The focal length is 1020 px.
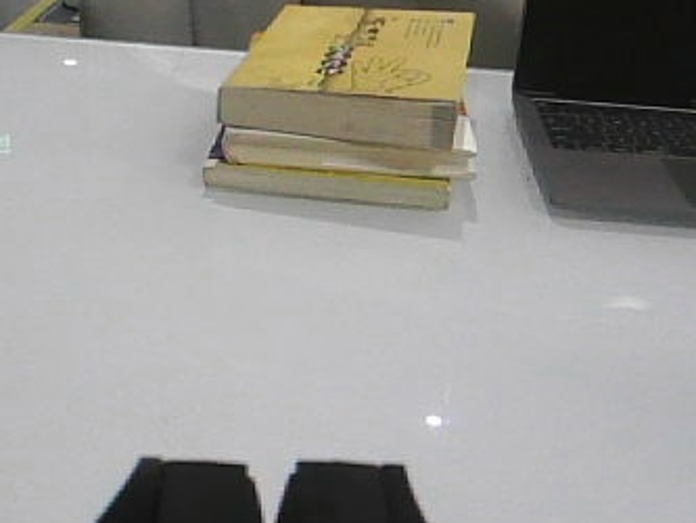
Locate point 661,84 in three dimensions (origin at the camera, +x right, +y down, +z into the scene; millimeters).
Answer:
(241, -136, 824)

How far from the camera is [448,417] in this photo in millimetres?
446

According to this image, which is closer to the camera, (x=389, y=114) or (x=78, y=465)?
(x=78, y=465)

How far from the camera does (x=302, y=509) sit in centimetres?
10.2

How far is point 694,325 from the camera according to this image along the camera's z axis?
0.538 m

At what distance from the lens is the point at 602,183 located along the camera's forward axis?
2.214ft

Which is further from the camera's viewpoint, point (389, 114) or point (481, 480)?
point (389, 114)

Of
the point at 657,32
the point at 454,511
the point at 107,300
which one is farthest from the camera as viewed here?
the point at 657,32

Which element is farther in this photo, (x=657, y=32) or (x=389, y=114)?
(x=657, y=32)

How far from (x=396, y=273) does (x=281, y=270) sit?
0.063m

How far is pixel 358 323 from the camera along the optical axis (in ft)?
1.675

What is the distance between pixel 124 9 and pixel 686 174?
60.6cm

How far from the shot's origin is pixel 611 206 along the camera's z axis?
2.112 feet

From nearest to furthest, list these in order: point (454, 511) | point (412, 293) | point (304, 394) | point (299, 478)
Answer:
1. point (299, 478)
2. point (454, 511)
3. point (304, 394)
4. point (412, 293)

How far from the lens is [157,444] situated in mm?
409

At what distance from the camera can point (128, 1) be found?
1051 millimetres

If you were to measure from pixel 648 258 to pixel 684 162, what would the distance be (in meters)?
0.145

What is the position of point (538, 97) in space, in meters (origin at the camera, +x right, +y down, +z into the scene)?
(0.147, -0.127, 0.820)

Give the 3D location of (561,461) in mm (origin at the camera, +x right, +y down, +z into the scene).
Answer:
(87, 82, 427)

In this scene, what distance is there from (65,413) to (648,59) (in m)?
0.570

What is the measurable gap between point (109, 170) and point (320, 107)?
5.65 inches

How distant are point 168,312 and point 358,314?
9.5 cm

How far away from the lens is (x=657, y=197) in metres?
0.660
